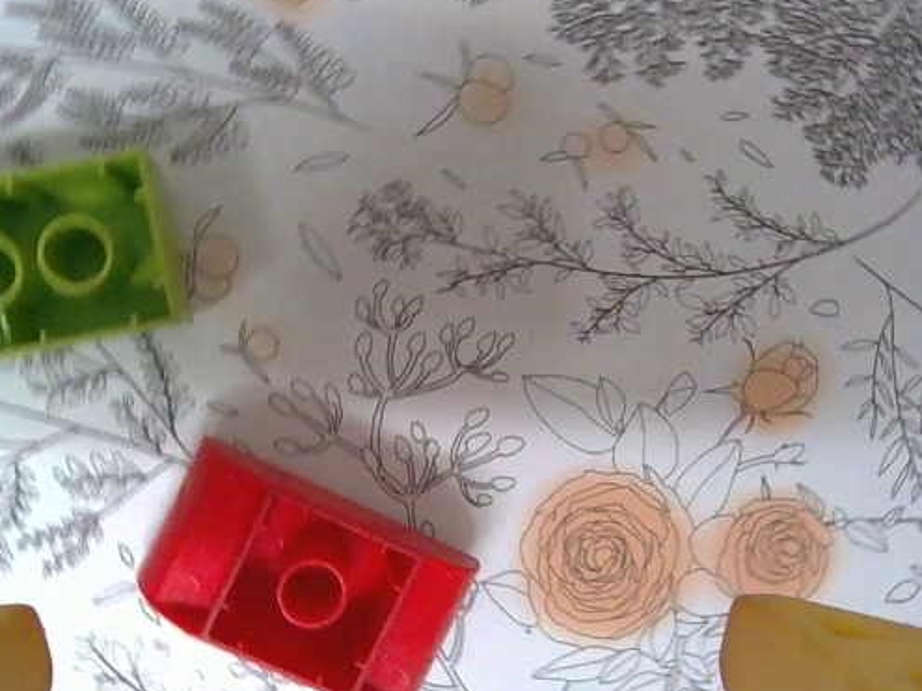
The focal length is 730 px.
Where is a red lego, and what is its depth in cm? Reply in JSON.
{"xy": [280, 572], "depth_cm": 13.7}
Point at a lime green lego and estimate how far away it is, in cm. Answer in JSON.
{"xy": [34, 257], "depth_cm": 13.6}
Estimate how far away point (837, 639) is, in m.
0.08
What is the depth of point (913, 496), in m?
0.17
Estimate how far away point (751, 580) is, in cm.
16.7
